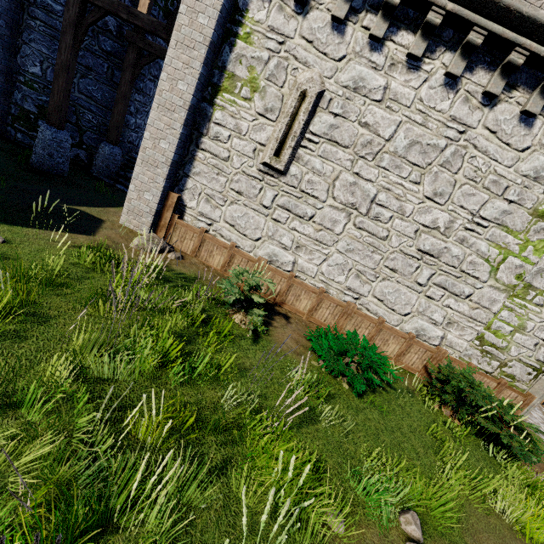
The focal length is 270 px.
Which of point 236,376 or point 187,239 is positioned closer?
point 236,376

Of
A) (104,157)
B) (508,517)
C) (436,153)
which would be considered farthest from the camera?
(104,157)

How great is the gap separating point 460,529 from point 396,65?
30.4 ft

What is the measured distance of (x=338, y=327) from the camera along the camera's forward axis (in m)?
8.34

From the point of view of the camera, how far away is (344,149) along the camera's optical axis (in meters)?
7.22

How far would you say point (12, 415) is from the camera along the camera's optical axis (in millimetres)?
2787

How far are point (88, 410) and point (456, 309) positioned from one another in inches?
350

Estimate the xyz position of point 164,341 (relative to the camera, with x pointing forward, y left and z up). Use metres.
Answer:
(4.33, 1.71, -1.10)

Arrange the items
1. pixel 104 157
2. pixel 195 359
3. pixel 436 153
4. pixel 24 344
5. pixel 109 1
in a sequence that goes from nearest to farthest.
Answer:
pixel 24 344
pixel 195 359
pixel 436 153
pixel 109 1
pixel 104 157

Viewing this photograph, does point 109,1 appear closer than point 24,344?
No

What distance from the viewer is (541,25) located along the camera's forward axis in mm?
5598

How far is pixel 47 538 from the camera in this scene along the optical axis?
2098 millimetres

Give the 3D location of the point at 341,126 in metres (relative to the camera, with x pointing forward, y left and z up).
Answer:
(7.09, -1.80, 3.80)

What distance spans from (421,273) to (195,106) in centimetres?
774

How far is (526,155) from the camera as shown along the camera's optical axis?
6.66 meters

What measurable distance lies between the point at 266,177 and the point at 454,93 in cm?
496

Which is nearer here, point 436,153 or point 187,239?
point 436,153

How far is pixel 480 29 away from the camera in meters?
5.86

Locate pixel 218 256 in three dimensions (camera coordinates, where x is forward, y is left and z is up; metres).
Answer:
(8.36, 1.63, 0.48)

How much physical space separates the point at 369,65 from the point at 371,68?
9 centimetres

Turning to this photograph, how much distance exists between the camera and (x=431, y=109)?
6699 mm

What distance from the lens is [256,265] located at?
24.5 feet

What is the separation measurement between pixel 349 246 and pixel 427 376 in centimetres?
466
